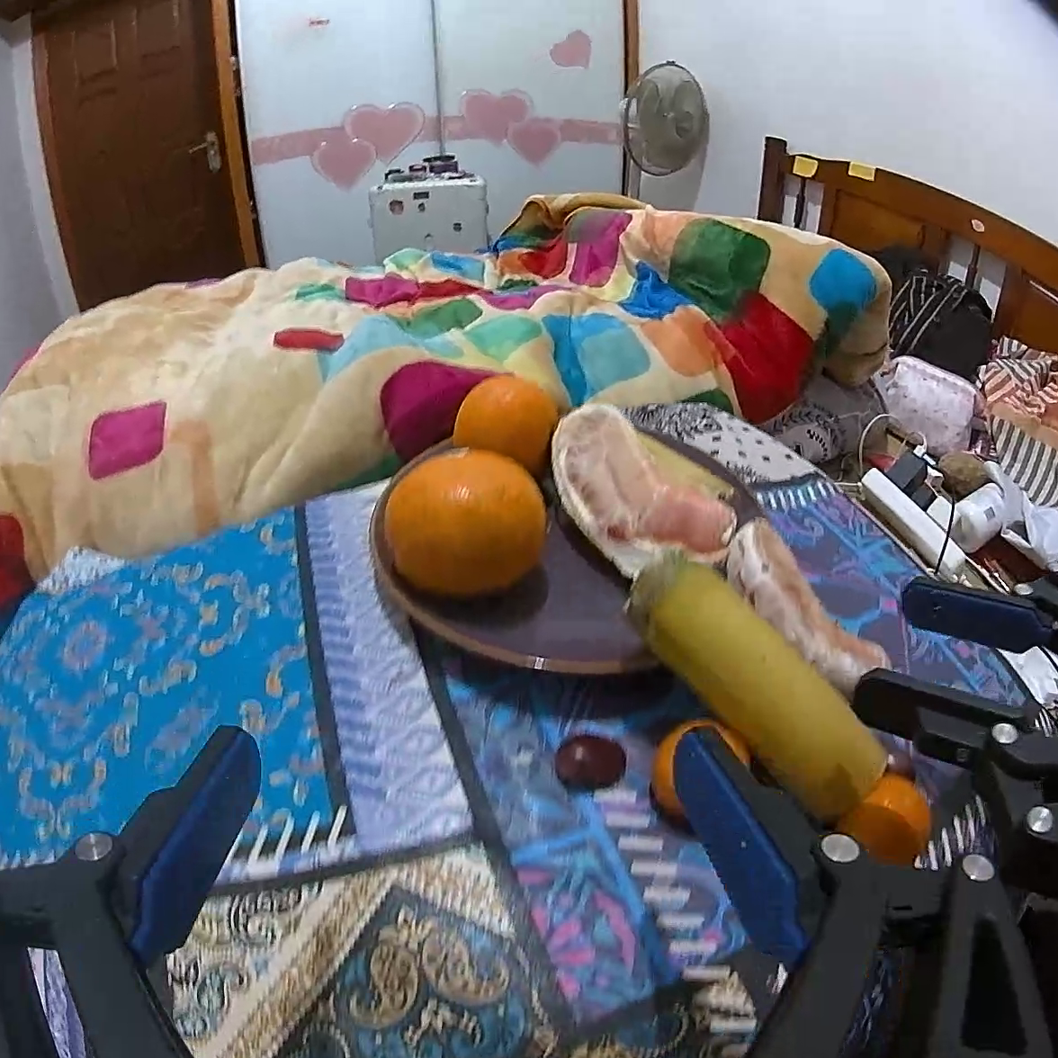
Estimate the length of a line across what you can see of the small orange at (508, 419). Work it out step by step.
True size ≈ 4.8 cm
Endpoints: (462, 401), (551, 436)
Size in the image = sqrt((551 - 462)^2 + (436 - 401)^2) = 96 px
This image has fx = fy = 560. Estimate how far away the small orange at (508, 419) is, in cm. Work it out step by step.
Distance = focal length * true size / size in the image = 560 * 4.8 / 96 = 28.0 cm
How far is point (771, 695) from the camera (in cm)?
15.2
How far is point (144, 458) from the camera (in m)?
0.451
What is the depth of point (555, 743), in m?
0.194
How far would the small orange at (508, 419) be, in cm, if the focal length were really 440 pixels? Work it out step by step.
Distance = focal length * true size / size in the image = 440 * 4.8 / 96 = 22.0 cm
